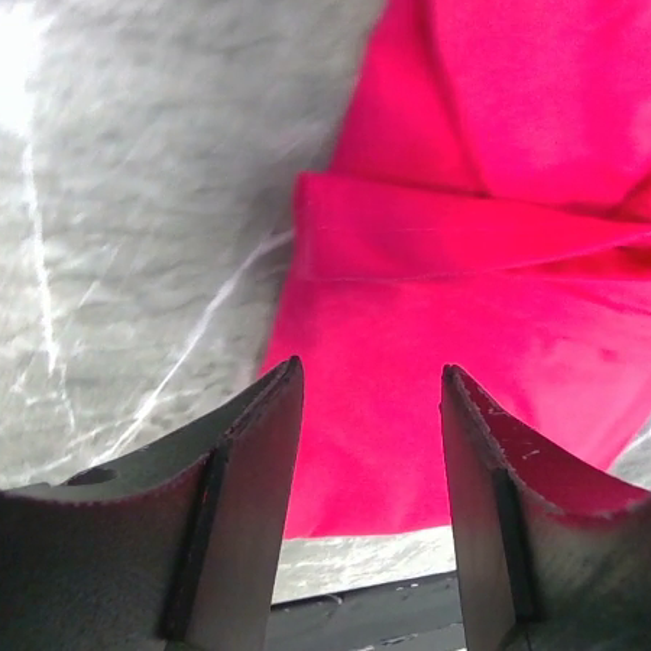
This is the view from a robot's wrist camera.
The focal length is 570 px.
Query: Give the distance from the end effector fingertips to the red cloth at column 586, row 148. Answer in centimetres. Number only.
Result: 9.9
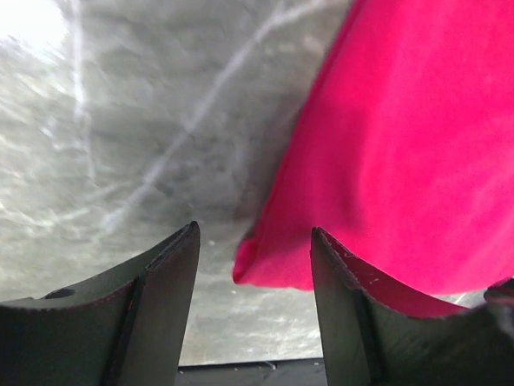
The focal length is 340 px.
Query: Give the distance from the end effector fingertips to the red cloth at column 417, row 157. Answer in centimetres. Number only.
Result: 8.4
